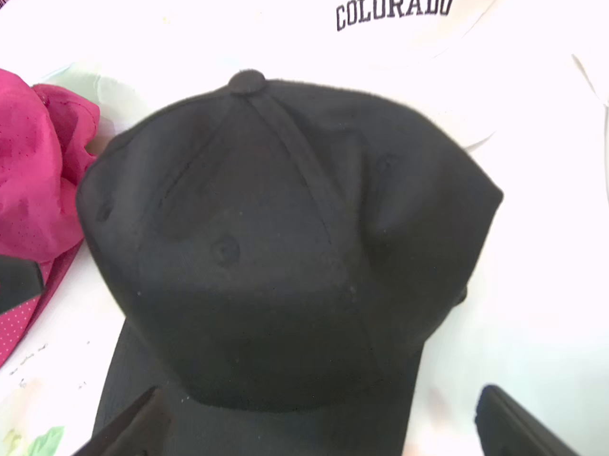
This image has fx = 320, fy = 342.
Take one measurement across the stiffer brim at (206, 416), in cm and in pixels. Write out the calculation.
True size ≈ 16.8 cm
Opposite edges: (101, 398), (401, 451)
Apparent size = √((401 - 101)² + (451 - 398)²) = 305 px
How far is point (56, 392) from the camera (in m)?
0.212
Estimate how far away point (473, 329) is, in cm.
17.9
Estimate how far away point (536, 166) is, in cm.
20.8
